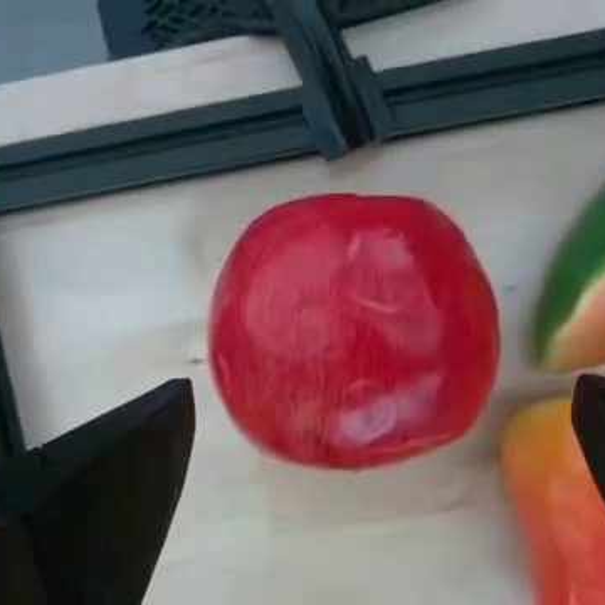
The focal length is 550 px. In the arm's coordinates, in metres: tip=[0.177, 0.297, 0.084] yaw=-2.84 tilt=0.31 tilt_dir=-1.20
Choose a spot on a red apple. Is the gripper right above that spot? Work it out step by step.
Red apple: at (355, 328)
Spot straight below the gripper: (379, 384)
Offset right in the picture: about -0.005 m
Offset up in the picture: about 0.013 m
Picture right, in the arm's axes = (cos(yaw), sin(yaw)) = (cos(-2.84), sin(-2.84)) = (-0.955, -0.297)
Picture up, in the arm's axes = (-sin(yaw), cos(yaw)) = (0.297, -0.955)
Move = offset right * picture right + offset up * picture up = -0.005 * (-0.955, -0.297) + 0.013 * (0.297, -0.955) = (0.009, -0.011) m
Target = tip + move = (0.177, 0.297) + (0.009, -0.011) = (0.186, 0.286) m
Distance to move = sqrt(0.009^2 + (-0.011)^2) = 0.014 m
Lined up (within 0.02 m)? 0.014 < 0.02, so yes
